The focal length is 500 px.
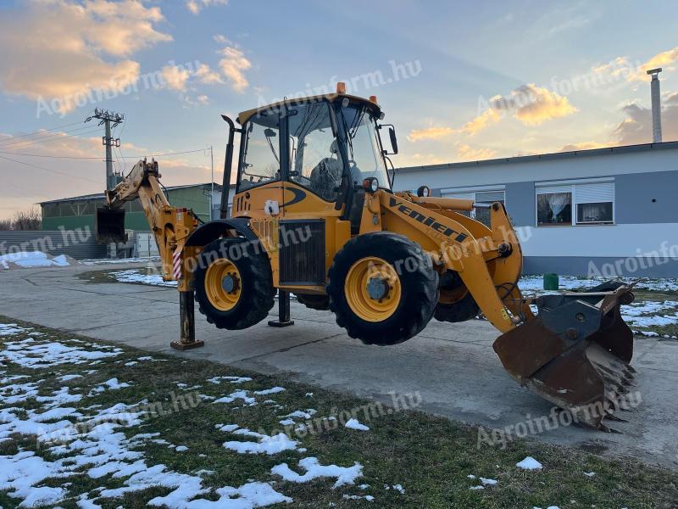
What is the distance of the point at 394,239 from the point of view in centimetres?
464

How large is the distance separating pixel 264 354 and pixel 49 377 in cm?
246

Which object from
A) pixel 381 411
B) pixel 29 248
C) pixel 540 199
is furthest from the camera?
pixel 29 248

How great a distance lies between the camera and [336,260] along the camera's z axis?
16.3 ft

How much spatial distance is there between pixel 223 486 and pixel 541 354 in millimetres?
2625

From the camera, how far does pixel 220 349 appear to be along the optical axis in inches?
272

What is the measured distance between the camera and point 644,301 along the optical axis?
10289mm

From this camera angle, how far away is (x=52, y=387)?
521cm

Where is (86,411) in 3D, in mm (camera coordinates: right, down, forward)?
(-2263, 1399, 4496)

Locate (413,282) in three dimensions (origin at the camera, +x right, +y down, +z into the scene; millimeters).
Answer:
(655, 251, 4438)

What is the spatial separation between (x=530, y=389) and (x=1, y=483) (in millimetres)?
3837

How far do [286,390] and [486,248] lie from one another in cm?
253

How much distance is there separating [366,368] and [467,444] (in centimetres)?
227

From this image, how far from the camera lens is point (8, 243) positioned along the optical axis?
98.0 ft

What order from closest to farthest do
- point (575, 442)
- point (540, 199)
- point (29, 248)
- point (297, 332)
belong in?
point (575, 442) → point (297, 332) → point (540, 199) → point (29, 248)

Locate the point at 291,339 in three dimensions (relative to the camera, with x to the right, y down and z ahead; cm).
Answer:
(-71, 126, 746)

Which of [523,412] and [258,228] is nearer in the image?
[523,412]

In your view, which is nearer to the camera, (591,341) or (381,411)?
(381,411)

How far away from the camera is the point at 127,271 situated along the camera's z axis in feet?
71.9

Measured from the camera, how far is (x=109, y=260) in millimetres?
32469

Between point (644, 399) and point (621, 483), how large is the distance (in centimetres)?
190

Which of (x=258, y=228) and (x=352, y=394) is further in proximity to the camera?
(x=258, y=228)

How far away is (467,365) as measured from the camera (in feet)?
19.5
